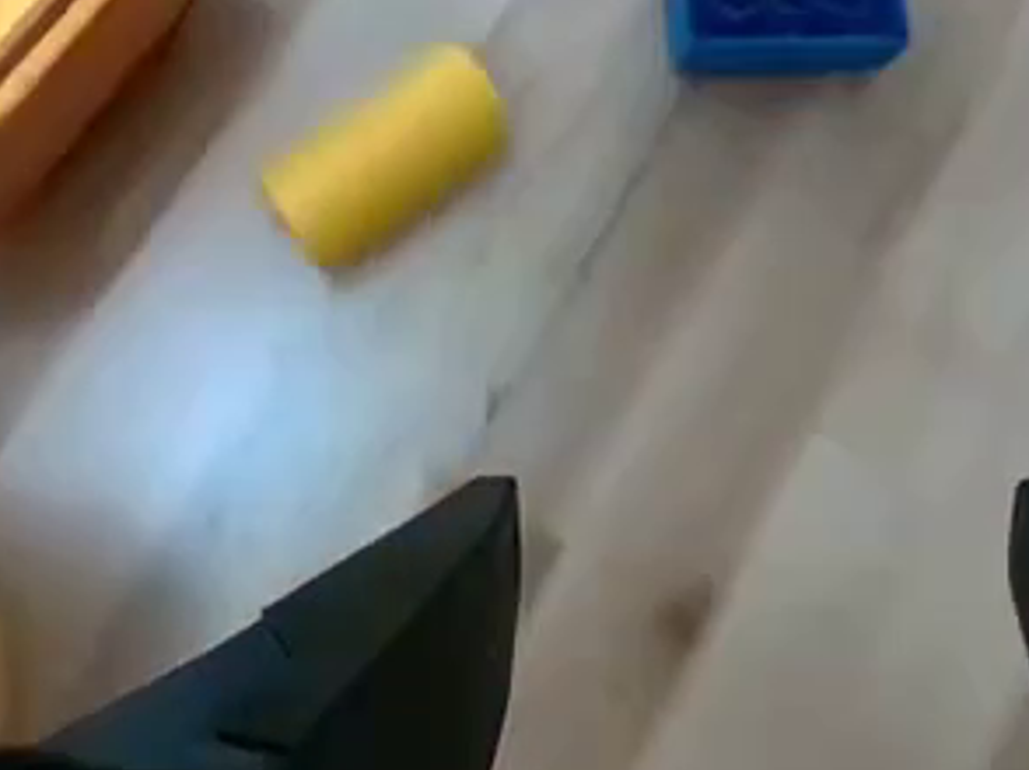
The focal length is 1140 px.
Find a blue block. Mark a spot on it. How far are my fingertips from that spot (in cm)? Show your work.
Where the fingertips would meet: pixel (770, 546), depth ≈ 11.0 cm
Blue block: pixel (785, 5), depth ≈ 31.3 cm
Ahead = object depth - fingertip depth = 31.3 - 11.0 = 20.3 cm
Right of the fingertips ≈ 2.3 cm
Down from the fingertips ≈ -11.4 cm
Total distance = sqrt(ahead^2 + right^2 + down^2) = sqrt(20.3^2 + 2.3^2 + (-11.4)^2) = 23.4 cm
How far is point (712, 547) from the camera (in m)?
0.301
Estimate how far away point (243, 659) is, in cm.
6.9
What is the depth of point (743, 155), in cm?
32.1
